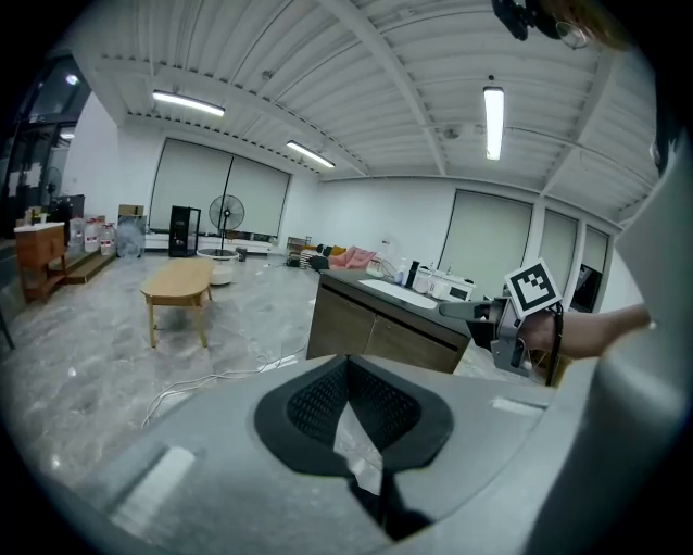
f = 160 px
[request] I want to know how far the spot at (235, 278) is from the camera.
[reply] Somewhere near 2.39 m.
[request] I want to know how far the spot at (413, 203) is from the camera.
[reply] Somewhere near 3.35 m.
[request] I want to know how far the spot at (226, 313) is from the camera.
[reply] Somewhere near 1.47 m.
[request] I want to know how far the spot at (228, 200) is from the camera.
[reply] Somewhere near 2.97 m.
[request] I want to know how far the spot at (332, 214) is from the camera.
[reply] Somewhere near 4.74 m.
